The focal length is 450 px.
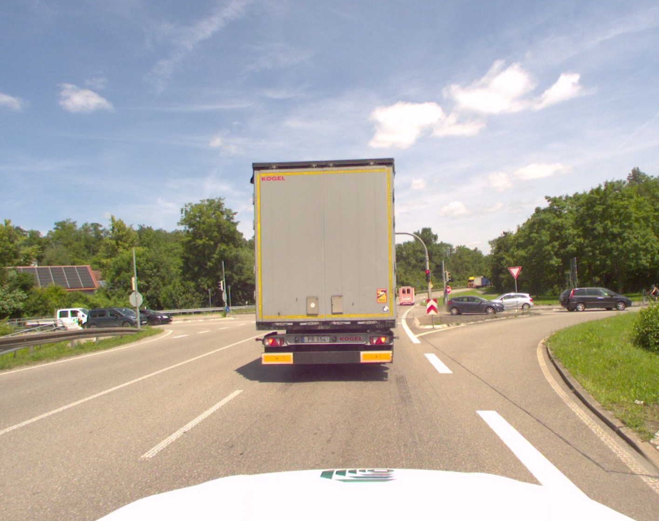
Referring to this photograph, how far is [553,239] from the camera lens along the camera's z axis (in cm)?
5046

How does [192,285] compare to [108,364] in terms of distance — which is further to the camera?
[192,285]

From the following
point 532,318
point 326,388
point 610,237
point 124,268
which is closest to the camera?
point 326,388

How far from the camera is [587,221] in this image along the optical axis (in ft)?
161

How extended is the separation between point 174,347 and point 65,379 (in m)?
6.49

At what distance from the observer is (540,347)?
12.2m

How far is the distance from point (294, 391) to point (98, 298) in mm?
62870

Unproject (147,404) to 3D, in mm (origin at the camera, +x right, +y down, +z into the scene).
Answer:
(-2716, 2143, 6764)

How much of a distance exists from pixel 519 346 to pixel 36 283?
192ft

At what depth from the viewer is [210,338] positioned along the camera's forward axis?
19.1m

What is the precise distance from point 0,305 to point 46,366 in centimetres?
4787

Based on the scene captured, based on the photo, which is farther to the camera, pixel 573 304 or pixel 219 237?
pixel 219 237

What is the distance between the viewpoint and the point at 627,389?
5742 mm

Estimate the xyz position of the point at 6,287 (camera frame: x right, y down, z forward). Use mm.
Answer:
(-35483, 3122, 51544)

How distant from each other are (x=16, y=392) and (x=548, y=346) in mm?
11890

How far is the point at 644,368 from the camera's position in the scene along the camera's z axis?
6.71m

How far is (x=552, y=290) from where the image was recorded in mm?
76192

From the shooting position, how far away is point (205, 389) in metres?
7.87

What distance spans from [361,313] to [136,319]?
98.5ft

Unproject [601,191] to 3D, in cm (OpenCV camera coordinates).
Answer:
(3020, -746, 4928)

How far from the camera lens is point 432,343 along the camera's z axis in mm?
14318

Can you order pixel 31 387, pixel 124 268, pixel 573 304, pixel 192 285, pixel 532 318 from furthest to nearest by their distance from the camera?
pixel 124 268 → pixel 192 285 → pixel 573 304 → pixel 532 318 → pixel 31 387
